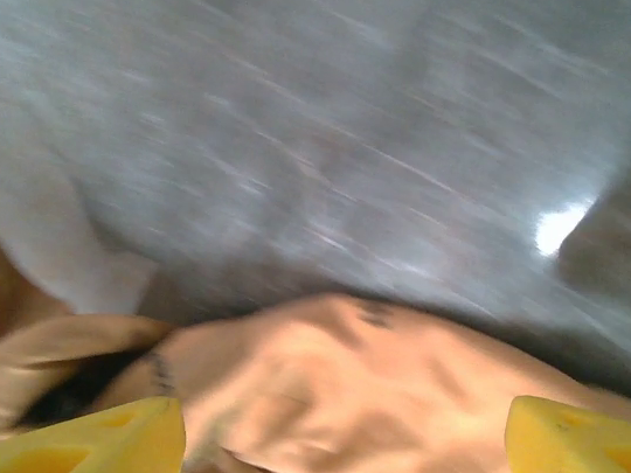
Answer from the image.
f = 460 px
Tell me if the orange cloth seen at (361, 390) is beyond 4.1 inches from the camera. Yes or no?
Yes
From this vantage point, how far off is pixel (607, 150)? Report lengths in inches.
Roughly 2.8 inches from the viewpoint.
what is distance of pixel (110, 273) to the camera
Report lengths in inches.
That's 9.4 inches.
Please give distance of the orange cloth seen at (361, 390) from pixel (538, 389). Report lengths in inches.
roughly 2.2 inches
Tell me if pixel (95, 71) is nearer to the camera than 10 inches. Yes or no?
Yes
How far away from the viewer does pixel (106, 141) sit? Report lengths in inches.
I'd estimate 6.1 inches.
